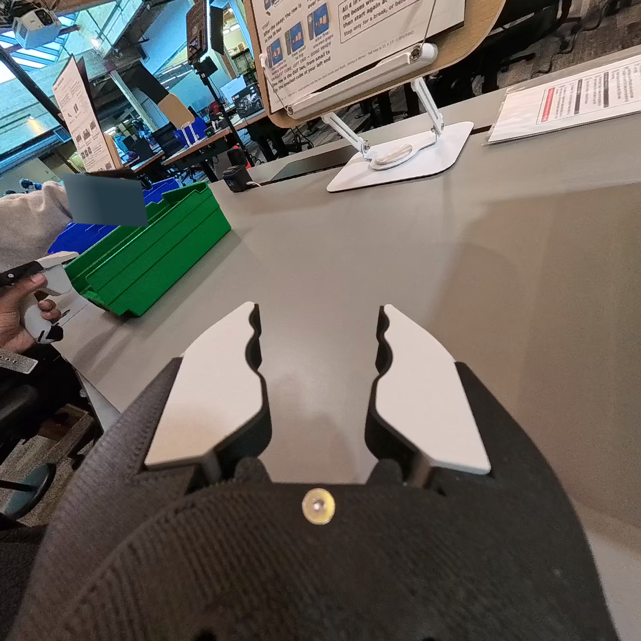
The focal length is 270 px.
If I drew a straight line from the printed sheet at pixel (x=572, y=100) to the green bin at pixel (x=156, y=256), how long would it be?
a) 26.6 in
b) 14.2 in
a
How far into the scene is the printed sheet at pixel (x=572, y=100), counting from the camera?
a) 31.7 in
b) 14.5 in
b
Measure how far the spot at (x=8, y=37) and the spot at (x=31, y=501) are from each other.
a) 141.3 in
b) 262.8 in
b
Find the real distance, not the image one, between the spot at (x=17, y=93) and the spot at (x=303, y=304).
a) 288.6 in
b) 1155.3 in
c) 2311.4 in
d) 577.4 in
a
Can you tell if the spot at (x=478, y=226) is more than 20 in away from the camera?
a) No
b) Yes
a
Give me the direct distance from the spot at (x=478, y=226) to the spot at (x=280, y=47).
a) 14.9 in
b) 8.1 in
a
